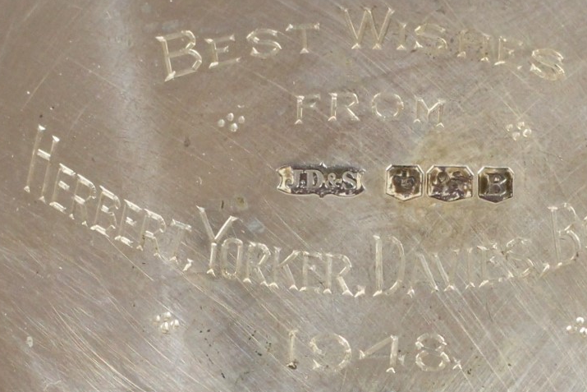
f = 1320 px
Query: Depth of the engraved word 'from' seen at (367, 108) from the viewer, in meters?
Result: 0.116m
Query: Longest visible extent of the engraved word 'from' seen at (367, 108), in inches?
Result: 0.5in
